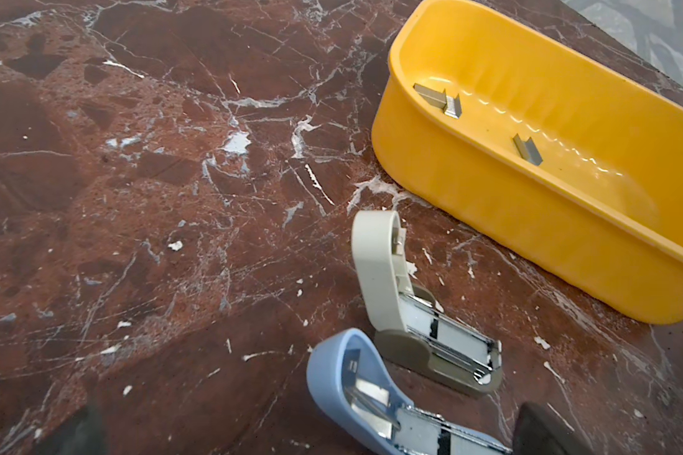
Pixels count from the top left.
Sideways bump of the cream stapler at [418, 316] with the gripper: trailing edge is right or left, camera view? Answer: left
Does dragging the yellow tub at [554, 218] leftward take it away from the middle of the image? Answer: no
